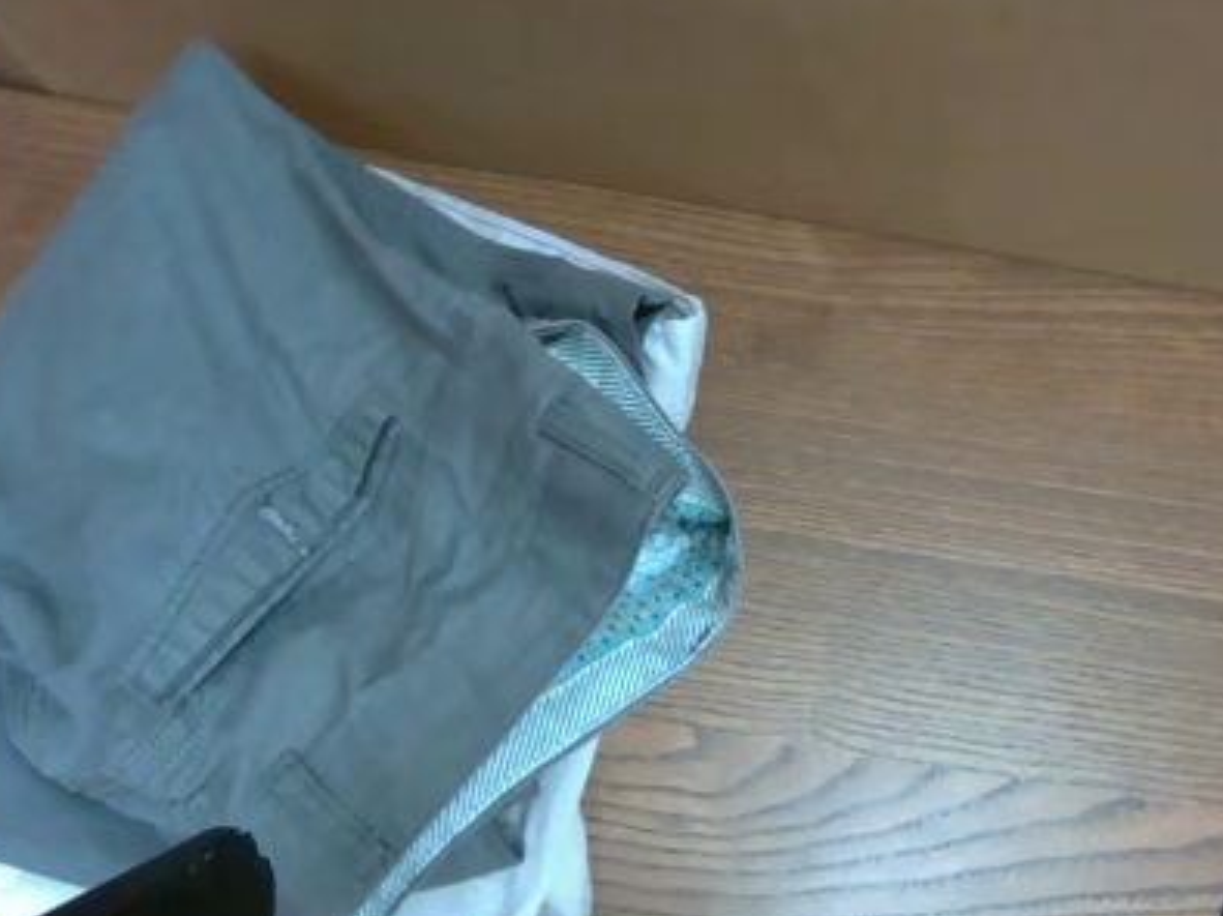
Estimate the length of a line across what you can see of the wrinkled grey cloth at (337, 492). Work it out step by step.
Actual size ≈ 27.1 cm
Edge pixels: (50, 875), (518, 252)
Size in the image = √((518 − 50)² + (875 − 252)²) = 779 px
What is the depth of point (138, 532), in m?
0.313
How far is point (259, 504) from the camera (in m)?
0.329
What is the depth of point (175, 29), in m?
0.429
